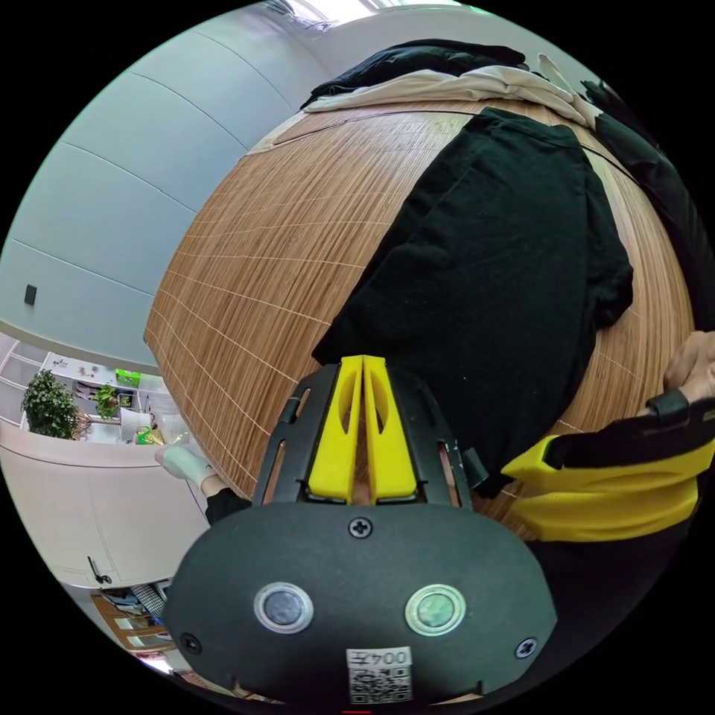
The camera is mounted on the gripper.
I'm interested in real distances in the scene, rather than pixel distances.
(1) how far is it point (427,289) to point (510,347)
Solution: 9 cm
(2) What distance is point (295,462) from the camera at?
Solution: 7 cm
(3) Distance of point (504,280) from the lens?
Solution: 15 cm
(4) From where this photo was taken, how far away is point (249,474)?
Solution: 25 cm
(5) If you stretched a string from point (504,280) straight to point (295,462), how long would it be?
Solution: 21 cm
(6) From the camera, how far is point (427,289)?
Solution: 18 cm
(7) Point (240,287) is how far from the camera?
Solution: 34 cm
